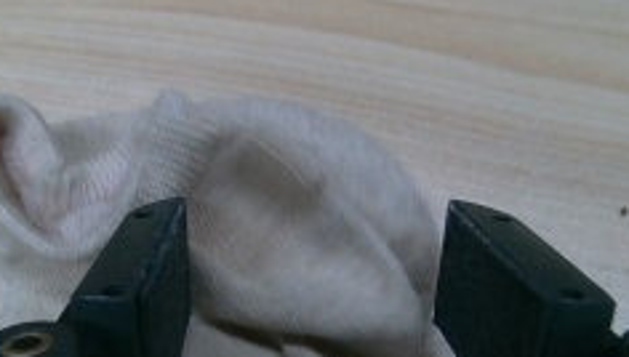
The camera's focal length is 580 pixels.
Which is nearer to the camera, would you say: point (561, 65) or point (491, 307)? Point (491, 307).
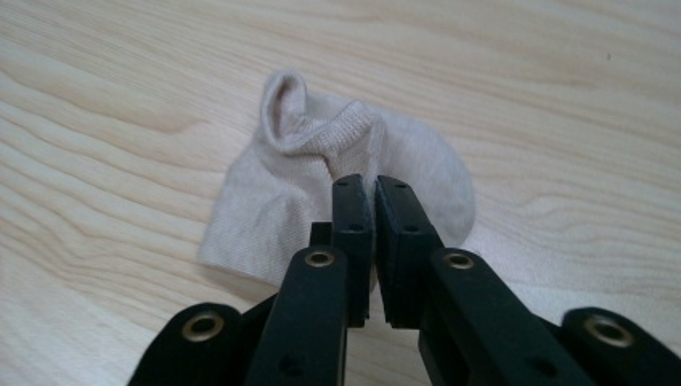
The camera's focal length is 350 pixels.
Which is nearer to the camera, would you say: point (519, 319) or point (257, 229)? Point (519, 319).
